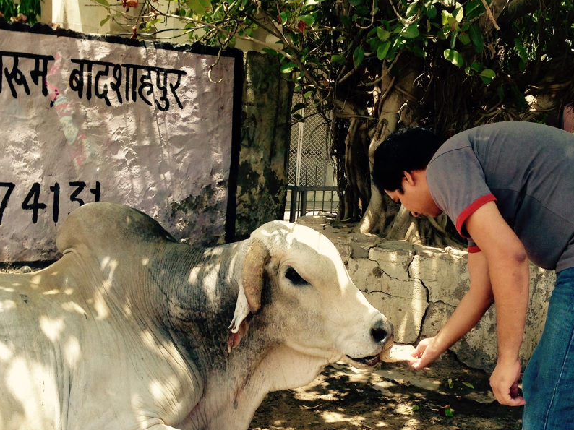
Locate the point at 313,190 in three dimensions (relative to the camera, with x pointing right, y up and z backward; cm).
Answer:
(26, 25, -740)

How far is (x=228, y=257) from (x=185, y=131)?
1964mm

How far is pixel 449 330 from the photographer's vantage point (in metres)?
2.78

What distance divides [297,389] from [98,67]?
7.37ft

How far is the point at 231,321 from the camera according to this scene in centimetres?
304

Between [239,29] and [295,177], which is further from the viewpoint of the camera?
[295,177]

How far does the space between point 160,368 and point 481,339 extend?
2379 mm

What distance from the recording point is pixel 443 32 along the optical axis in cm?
412

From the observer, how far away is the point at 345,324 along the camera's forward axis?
9.55ft

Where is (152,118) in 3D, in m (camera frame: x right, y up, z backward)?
(-0.86, 0.62, -4.74)

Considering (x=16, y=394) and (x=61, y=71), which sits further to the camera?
(x=61, y=71)

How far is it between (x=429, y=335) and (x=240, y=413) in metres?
1.99

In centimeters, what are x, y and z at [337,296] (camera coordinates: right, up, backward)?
(20, -33, -294)

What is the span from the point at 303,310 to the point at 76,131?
2.15 metres

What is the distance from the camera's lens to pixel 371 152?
16.9 feet

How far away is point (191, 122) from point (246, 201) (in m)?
0.68

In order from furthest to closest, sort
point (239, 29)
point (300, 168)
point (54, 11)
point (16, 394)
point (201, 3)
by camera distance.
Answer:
point (300, 168) → point (54, 11) → point (239, 29) → point (201, 3) → point (16, 394)

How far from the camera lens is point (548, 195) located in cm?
237

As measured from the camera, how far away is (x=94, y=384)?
289 cm

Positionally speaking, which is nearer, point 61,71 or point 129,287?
point 129,287

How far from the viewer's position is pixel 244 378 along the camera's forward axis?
317cm

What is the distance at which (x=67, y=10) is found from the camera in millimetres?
7038

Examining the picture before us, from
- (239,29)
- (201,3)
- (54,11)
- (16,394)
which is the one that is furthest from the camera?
(54,11)
